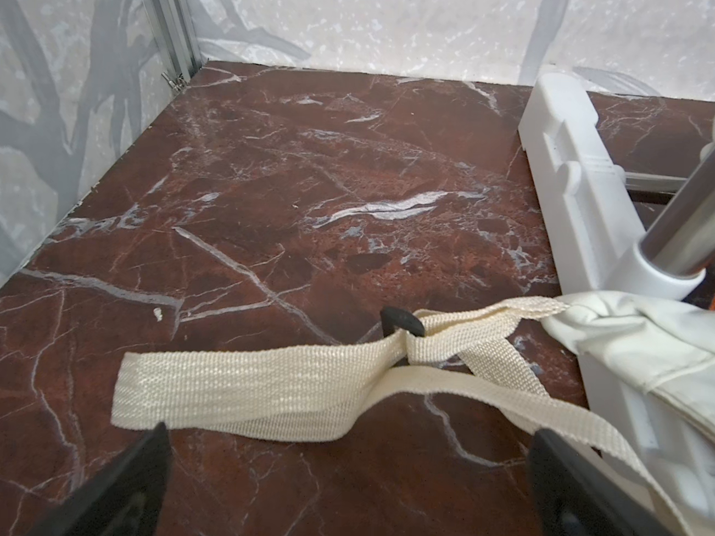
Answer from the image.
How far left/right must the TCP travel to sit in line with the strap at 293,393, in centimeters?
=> left by 2.5
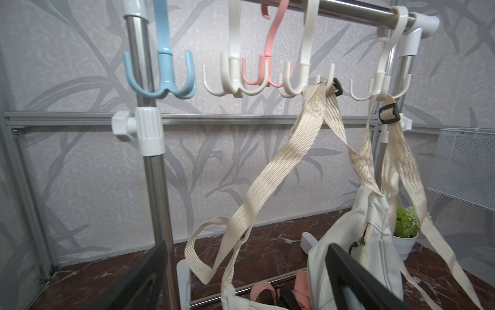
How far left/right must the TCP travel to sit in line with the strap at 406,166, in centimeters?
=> right by 25.0
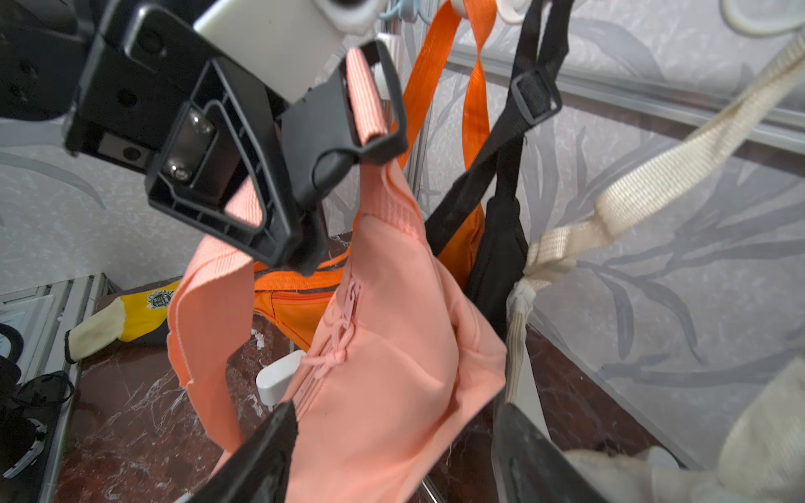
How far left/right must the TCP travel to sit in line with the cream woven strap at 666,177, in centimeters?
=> right by 13.3
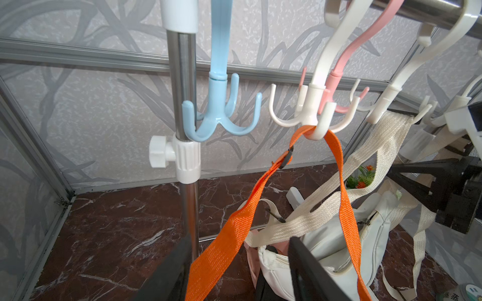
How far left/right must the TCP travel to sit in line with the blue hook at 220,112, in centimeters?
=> left by 1.7
